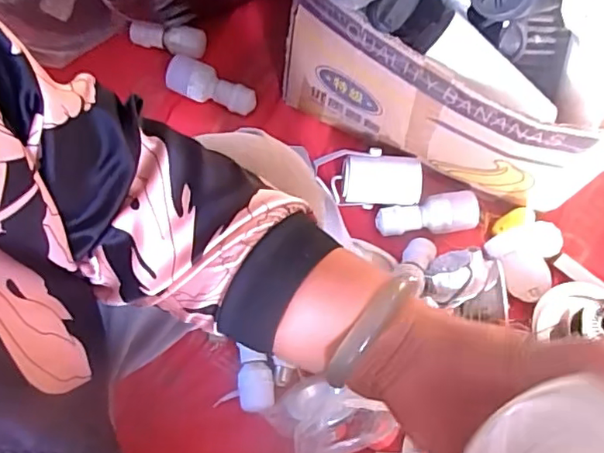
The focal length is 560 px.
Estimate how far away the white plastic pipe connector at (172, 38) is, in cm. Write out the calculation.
Opposite edges: (127, 31), (207, 45)
True span ≈ 13.3 cm
Apparent span = √((207 − 127)² + (45 − 31)²) = 81 px
Depth = focal length × true span ÷ apparent span = 560 × 13.3 ÷ 81 = 92.0 cm
